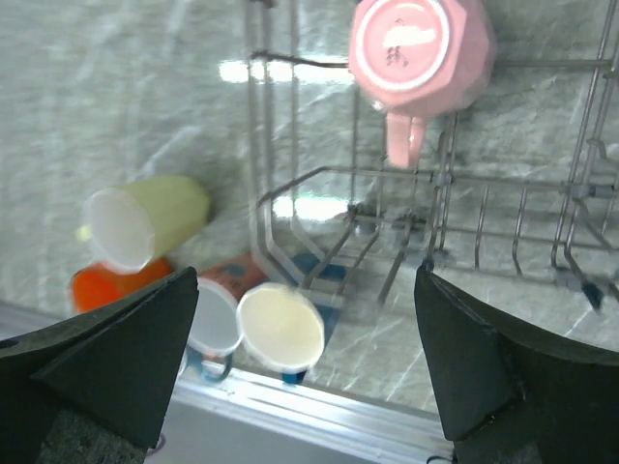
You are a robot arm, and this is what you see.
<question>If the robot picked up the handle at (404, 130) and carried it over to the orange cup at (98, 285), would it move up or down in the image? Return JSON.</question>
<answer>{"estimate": "down"}</answer>
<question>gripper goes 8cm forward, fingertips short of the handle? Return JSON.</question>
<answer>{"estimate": true}</answer>
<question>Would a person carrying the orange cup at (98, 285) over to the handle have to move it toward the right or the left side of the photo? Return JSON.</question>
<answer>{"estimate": "right"}</answer>
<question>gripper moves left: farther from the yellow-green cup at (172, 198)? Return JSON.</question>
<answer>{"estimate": false}</answer>
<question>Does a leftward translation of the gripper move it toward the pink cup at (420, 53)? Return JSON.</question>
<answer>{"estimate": false}</answer>
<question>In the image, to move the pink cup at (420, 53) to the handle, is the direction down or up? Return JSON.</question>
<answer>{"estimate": "down"}</answer>
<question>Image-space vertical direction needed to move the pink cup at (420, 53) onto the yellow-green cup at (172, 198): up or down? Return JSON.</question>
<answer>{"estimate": "down"}</answer>
